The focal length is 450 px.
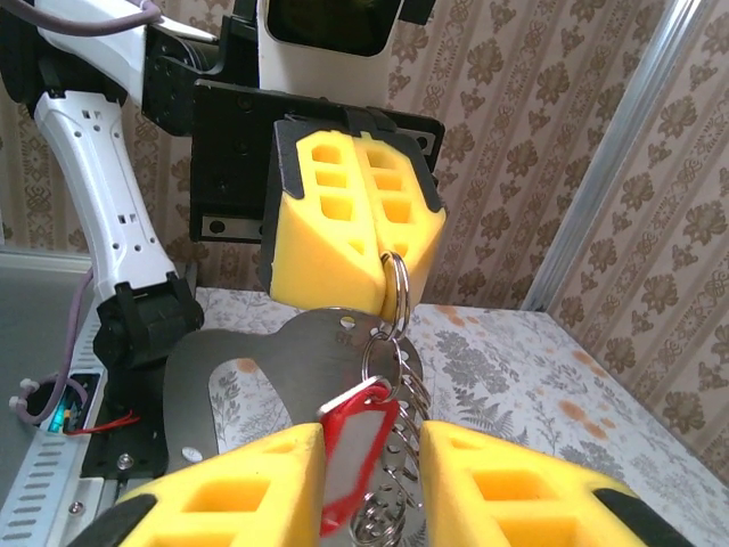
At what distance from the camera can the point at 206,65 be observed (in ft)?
0.858

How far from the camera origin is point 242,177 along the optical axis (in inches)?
6.64

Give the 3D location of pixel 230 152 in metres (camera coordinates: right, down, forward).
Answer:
(-0.050, -0.044, 0.162)

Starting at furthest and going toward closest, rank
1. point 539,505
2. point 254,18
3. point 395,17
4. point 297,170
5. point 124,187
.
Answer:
point 124,187
point 254,18
point 395,17
point 297,170
point 539,505

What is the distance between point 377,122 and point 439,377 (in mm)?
549

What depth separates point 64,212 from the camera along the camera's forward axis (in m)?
0.665

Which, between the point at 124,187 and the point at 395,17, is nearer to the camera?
the point at 395,17

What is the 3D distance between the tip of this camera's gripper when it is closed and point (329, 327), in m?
0.036

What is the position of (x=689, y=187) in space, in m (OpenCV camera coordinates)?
(0.538, -0.143, 0.735)

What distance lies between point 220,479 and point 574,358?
0.854 metres

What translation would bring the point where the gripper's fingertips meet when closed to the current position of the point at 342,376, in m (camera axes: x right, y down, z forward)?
(-0.008, -0.008, 0.024)

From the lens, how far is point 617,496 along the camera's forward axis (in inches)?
2.43

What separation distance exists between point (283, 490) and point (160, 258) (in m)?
0.412

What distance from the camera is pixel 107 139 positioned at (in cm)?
41.5

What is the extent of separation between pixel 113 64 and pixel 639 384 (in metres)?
0.889

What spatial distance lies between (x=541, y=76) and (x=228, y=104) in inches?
29.81

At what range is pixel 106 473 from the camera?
399 millimetres

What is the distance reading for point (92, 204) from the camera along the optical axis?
0.400 m

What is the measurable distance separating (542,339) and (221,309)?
587 mm

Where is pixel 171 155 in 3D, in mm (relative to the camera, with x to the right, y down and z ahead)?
(-296, -177, 666)

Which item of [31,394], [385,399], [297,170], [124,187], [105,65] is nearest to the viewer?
[385,399]

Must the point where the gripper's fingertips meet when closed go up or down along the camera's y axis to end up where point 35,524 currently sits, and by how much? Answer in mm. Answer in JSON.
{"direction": "down", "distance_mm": 167}

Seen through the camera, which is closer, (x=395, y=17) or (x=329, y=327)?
(x=329, y=327)

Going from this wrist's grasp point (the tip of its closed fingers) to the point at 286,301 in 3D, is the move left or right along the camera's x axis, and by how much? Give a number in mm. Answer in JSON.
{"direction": "left", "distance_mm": 25}

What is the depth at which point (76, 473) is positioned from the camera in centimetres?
39.9

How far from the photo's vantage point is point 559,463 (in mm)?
71

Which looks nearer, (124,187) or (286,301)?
(286,301)
